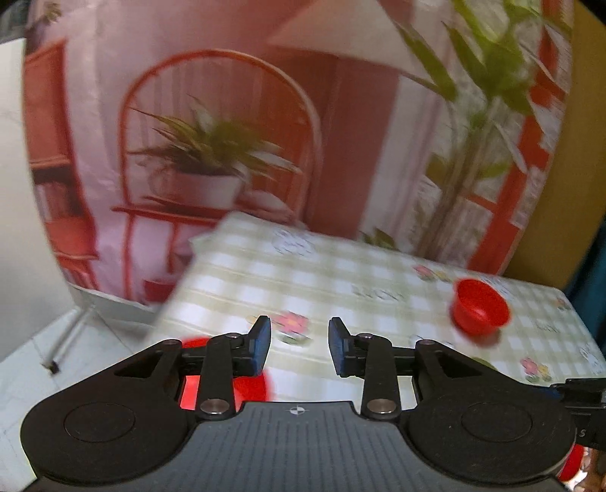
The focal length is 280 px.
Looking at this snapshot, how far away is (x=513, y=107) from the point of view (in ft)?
1.197

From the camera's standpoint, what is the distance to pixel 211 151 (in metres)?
0.496

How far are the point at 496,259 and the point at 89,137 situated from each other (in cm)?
96.2

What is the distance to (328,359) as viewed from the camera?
1.072ft

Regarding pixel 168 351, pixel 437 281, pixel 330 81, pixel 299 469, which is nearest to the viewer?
pixel 299 469

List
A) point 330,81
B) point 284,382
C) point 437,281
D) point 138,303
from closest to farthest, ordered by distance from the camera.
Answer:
point 284,382 < point 330,81 < point 437,281 < point 138,303

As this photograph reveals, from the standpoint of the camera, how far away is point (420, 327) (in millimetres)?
393

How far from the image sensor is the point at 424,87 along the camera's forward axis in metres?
0.384

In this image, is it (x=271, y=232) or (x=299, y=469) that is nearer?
(x=299, y=469)

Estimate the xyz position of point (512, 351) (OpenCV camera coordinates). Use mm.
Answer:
(367, 165, 361)

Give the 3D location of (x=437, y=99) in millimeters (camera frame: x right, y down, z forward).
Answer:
(242, -271, 394)

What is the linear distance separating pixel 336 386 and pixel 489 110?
52.7 centimetres

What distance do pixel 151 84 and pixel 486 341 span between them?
731mm

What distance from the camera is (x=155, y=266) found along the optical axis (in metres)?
0.618

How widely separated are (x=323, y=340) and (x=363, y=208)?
31.3 cm

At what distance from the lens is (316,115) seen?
443 millimetres

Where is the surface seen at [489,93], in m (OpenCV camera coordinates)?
(0.350, -0.295, 0.363)

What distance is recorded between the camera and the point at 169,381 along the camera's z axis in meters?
0.074

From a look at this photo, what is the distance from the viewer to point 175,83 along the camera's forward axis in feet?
1.298

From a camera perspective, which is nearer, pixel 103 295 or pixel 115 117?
pixel 115 117

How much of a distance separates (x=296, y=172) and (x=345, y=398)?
1.322ft

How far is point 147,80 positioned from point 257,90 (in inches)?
8.19

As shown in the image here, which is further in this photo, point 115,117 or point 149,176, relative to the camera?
point 149,176
